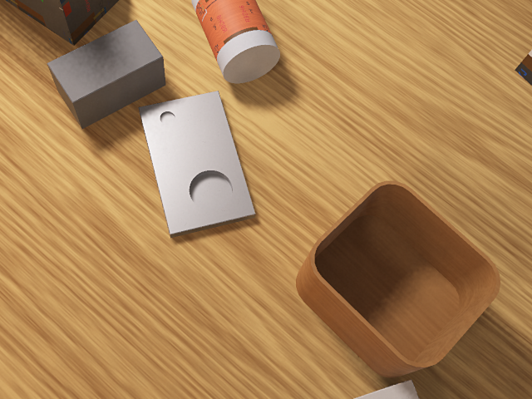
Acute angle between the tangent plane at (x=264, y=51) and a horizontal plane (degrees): 90
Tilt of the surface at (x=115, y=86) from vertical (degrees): 0
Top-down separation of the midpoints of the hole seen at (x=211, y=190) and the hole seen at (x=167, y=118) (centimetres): 7
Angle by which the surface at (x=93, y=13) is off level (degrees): 90
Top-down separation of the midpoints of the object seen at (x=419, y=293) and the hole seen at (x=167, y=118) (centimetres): 22
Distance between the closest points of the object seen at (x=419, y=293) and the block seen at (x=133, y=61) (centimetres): 19
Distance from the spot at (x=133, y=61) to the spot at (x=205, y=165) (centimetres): 10
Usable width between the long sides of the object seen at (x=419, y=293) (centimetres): 9
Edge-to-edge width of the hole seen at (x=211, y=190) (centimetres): 3
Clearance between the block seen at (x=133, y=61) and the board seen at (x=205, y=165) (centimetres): 1
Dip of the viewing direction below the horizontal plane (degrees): 68
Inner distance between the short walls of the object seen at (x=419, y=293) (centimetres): 11
